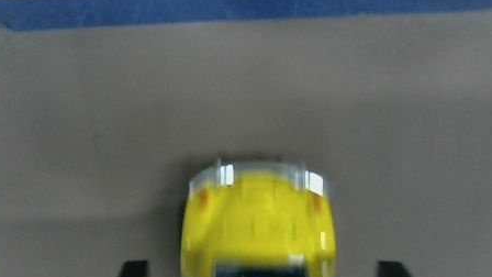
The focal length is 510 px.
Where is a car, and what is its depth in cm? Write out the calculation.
Pixel: (257, 232)
Endpoints: (180, 262), (334, 262)
Size in the image = 334 - 180 = 154 px
Actual size ≈ 4.4 cm
Distance from the camera = focal length * actual size / size in the image = 510 * 4.4 / 154 = 14.6 cm
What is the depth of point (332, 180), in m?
0.163
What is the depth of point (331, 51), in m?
0.147
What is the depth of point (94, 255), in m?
0.176
